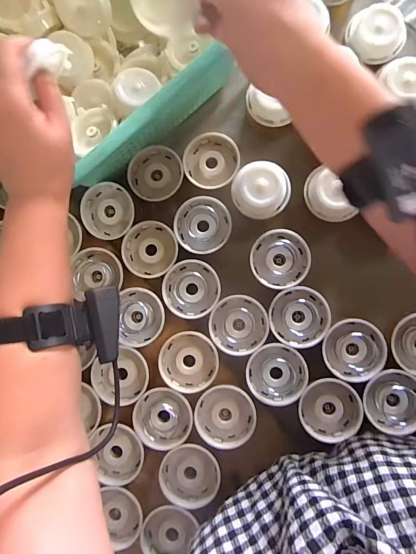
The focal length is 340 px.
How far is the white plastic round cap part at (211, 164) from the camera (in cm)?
41.3
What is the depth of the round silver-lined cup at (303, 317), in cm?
40.5
